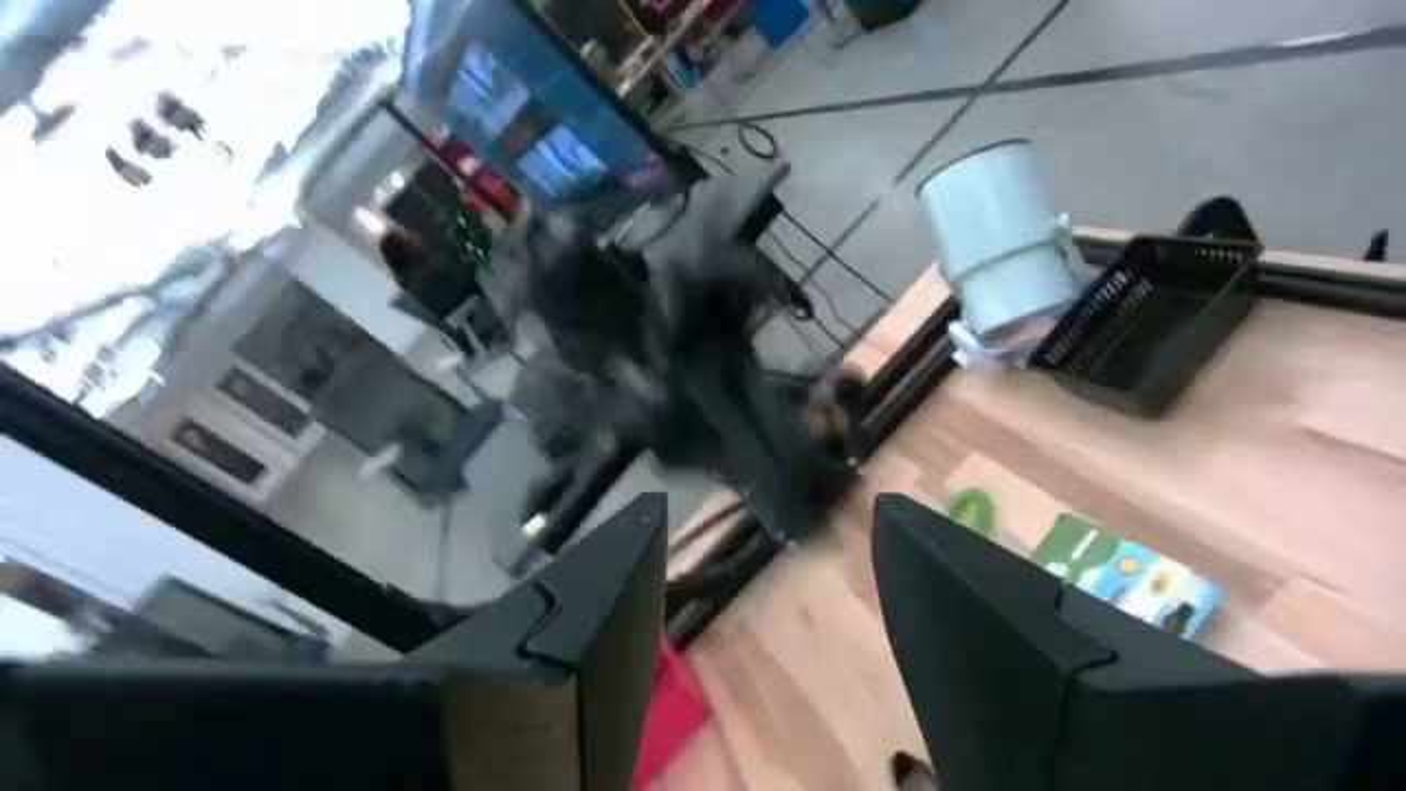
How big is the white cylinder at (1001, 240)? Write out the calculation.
Real size ≈ 15.2 cm
Edge pixels: (968, 155), (1031, 317)
Size in the image = √((1031 − 968)² + (317 − 155)²) = 174 px
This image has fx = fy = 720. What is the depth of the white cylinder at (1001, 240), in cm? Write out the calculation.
Depth = focal length × real size ÷ size in the image = 720 × 15.2 ÷ 174 = 62.9 cm
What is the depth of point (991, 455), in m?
0.654
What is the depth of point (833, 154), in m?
3.881
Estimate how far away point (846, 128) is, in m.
3.996
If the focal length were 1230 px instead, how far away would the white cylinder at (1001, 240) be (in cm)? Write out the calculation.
Depth = focal length × real size ÷ size in the image = 1230 × 15.2 ÷ 174 = 107.4 cm
